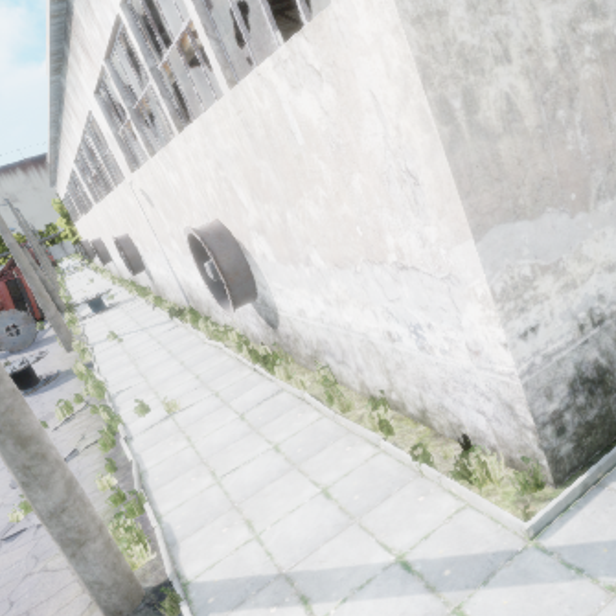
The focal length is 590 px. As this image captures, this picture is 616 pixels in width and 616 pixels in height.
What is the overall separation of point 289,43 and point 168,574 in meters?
6.48

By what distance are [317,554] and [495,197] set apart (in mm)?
4464

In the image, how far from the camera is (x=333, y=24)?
5.78 m

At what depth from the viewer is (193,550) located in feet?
26.5

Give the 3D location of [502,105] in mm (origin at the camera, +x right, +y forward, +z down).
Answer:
(1854, 5317, -1916)

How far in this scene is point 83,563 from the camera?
721cm

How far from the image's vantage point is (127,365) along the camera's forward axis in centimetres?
1962

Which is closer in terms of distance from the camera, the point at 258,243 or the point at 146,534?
the point at 146,534

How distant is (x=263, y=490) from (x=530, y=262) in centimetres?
521

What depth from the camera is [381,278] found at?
7.46m

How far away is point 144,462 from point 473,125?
9017 millimetres

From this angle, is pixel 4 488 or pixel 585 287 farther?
pixel 4 488

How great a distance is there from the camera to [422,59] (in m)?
4.96

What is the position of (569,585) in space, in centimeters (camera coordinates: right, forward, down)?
(229, 490, 243)

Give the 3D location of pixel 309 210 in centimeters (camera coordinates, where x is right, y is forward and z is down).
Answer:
(7, 851, -140)

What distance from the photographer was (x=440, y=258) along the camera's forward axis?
5993 mm

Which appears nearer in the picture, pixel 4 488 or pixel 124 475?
pixel 124 475

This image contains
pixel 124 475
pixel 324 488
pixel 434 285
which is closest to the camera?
pixel 434 285

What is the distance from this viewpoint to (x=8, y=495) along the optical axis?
12954 mm

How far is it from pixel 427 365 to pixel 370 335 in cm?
142

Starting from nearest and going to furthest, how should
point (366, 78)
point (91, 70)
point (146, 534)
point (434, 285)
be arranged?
point (366, 78), point (434, 285), point (146, 534), point (91, 70)

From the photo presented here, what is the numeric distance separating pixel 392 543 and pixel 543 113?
4.81 metres

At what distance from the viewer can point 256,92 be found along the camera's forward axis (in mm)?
8255
